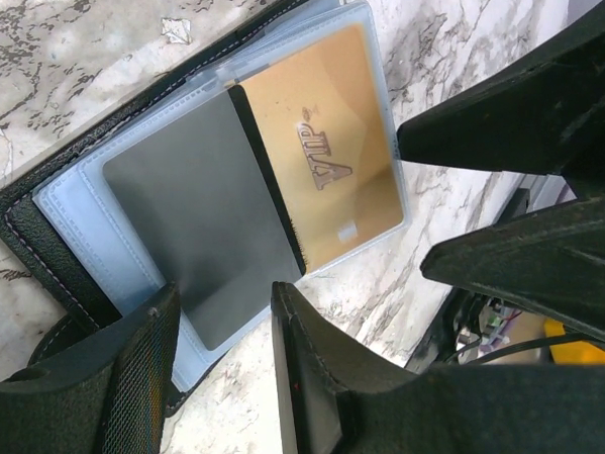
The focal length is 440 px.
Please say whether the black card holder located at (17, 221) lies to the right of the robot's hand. no
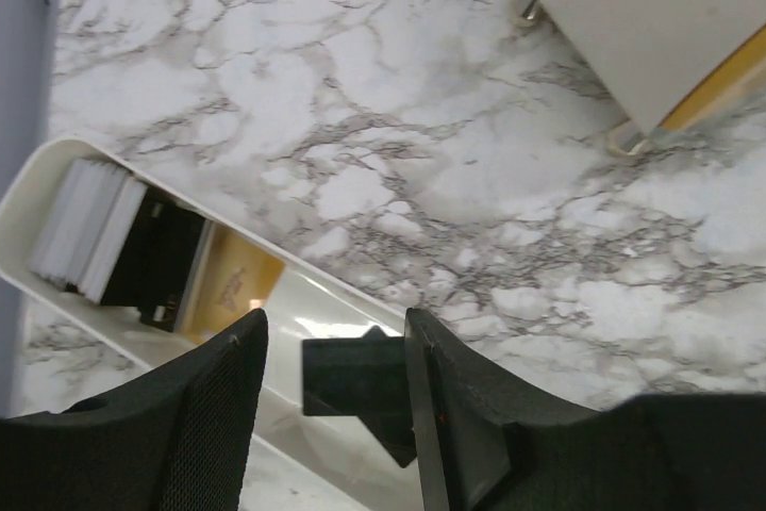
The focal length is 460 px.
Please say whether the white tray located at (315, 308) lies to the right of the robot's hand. no
